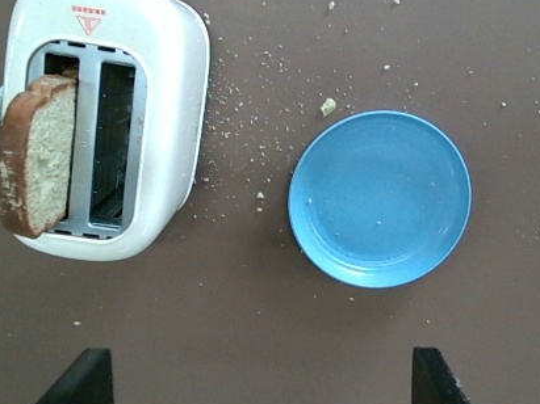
Query: So how far is the toast at <38, 121> from the blue plate at <380, 181> (cm)? Answer in a sentence.
Result: A string stretched from the toast at <38, 121> to the blue plate at <380, 181> would measure 35.3 cm.
Query: From the camera's point of view, is the blue plate at <380, 181> or the toaster at <135, 42> farther away? Answer in a sentence.
Result: Measured from the camera, the farther of the toaster at <135, 42> and the blue plate at <380, 181> is the blue plate.
Query: In this image, is the blue plate at <380, 181> narrower than 7.9 cm?
Result: nope
